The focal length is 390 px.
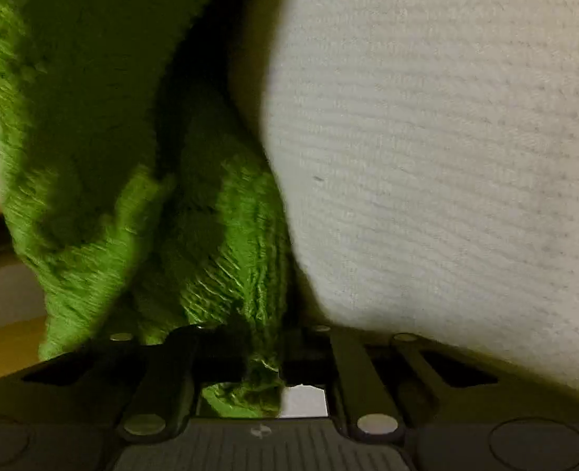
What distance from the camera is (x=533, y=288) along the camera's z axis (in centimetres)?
7.4

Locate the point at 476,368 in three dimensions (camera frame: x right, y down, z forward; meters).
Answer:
(0.045, 0.032, 0.083)

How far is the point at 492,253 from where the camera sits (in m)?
0.081

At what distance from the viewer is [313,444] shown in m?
0.056

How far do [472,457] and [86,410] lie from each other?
6.4 centimetres

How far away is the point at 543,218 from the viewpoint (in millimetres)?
68

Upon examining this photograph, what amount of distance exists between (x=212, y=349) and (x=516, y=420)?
2.82 inches

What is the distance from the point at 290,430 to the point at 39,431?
0.135 ft

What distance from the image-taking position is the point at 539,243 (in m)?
0.070

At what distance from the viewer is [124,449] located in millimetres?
50

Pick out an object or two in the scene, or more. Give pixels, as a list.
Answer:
- green knit garment [98,64]
- white sheet [476,128]

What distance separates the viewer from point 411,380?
0.253ft

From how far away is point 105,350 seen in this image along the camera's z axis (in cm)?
8.2

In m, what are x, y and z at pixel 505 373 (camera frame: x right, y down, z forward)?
(0.053, 0.034, 0.082)

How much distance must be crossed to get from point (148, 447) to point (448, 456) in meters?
0.046
